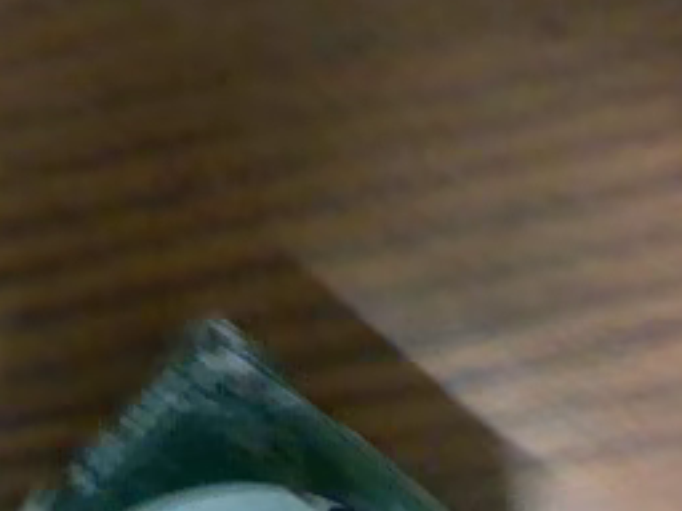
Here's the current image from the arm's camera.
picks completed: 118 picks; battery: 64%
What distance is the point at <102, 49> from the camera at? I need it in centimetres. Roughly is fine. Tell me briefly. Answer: It's roughly 11 cm from the lens.
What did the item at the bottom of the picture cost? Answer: Can't tell from the photo.
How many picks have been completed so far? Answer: 118 picks have been completed.
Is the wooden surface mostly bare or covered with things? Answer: Mostly bare.
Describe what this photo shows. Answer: A blurry close view of a brown wooden surface with a shadow across it, and the corner of a dark green packet with a jagged edge at the bottom.
